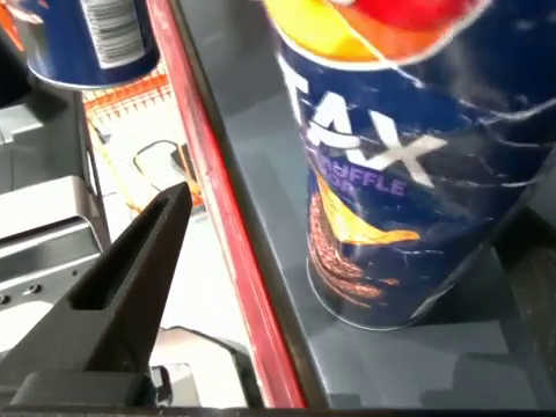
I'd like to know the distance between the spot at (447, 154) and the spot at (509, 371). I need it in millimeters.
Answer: Around 143 mm
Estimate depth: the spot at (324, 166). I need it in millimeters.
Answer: Around 81 mm
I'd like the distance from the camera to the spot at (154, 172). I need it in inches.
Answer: Around 52.4 in
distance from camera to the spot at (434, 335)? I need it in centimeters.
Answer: Around 16.9 cm
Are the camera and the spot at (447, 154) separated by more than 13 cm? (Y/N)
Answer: N
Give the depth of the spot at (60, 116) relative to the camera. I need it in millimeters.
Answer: Around 427 mm
